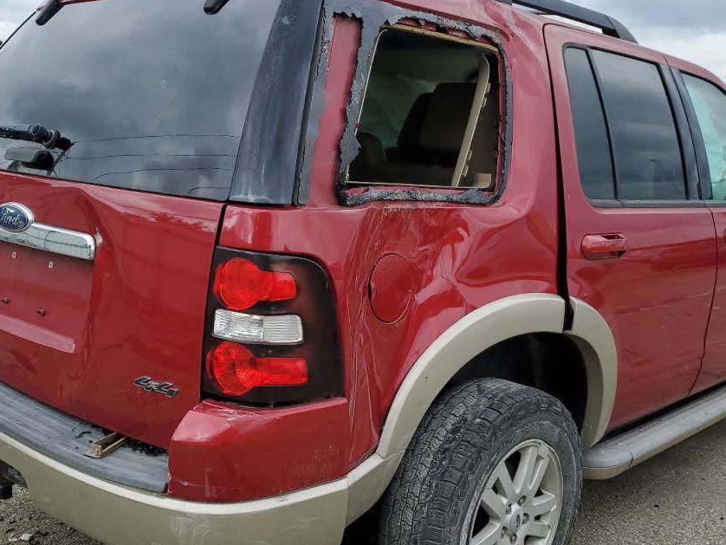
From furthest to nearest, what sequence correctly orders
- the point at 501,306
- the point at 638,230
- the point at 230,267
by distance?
the point at 638,230 > the point at 501,306 > the point at 230,267

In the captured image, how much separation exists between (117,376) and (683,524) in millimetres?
2255

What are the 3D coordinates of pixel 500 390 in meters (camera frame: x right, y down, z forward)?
(0.39, 0.33, 2.32)

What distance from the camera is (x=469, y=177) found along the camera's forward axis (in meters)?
2.57

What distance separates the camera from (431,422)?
2.19 meters

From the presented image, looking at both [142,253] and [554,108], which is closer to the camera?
[142,253]

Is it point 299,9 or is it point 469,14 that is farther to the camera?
point 469,14

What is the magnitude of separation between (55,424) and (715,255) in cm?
238

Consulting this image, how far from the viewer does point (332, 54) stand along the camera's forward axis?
77.2 inches

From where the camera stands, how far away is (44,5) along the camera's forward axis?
2657 mm

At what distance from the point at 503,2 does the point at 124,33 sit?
1127 millimetres

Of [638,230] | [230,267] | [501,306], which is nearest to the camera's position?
[230,267]

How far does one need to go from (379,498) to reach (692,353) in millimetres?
1618

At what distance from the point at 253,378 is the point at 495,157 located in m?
1.07

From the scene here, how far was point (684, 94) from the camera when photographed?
10.6ft

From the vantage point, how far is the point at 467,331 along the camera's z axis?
2156 mm

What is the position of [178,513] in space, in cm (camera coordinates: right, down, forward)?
(-40, 53, 180)

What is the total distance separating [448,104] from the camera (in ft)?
9.49

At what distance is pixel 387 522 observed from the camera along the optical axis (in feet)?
7.07

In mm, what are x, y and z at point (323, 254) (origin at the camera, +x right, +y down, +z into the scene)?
(-87, -40, 1831)

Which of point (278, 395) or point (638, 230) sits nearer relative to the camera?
point (278, 395)

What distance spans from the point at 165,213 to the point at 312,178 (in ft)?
1.13

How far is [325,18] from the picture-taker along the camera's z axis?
197cm
